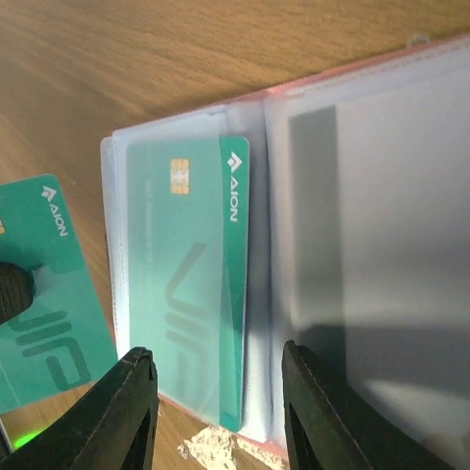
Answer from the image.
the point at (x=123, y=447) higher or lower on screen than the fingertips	lower
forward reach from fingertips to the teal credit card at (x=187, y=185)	3.9 cm
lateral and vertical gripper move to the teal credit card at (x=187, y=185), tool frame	1.0 cm left, 3.4 cm up
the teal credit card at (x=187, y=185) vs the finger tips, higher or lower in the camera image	higher
